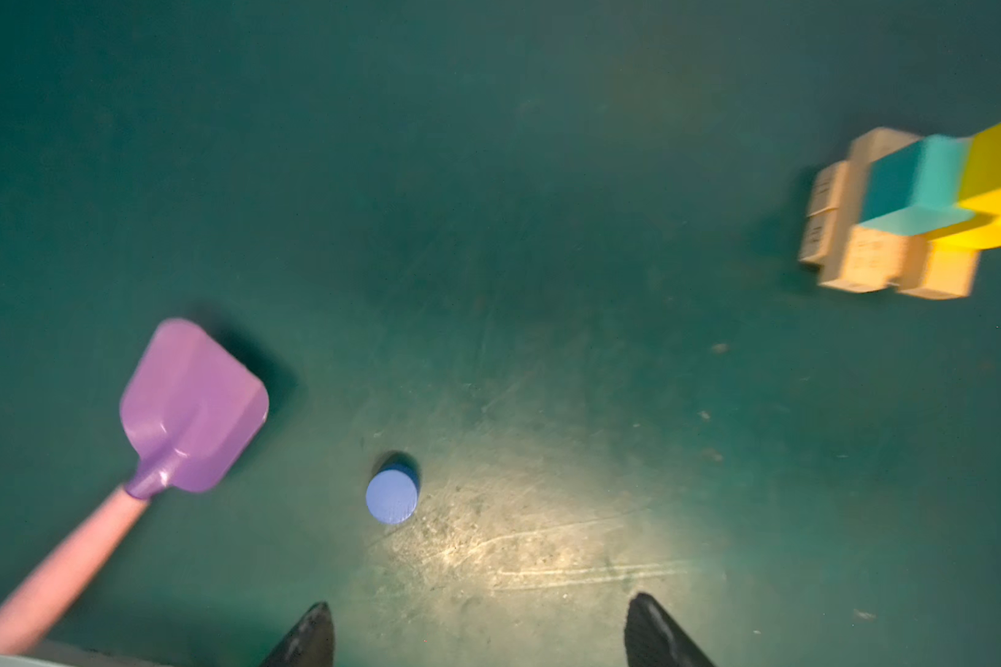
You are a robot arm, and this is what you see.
Operator: Range to the blue cylinder?
Robot: 23.8 cm
Operator: gripper aperture needed for the blue cylinder?
Robot: 3.4 cm
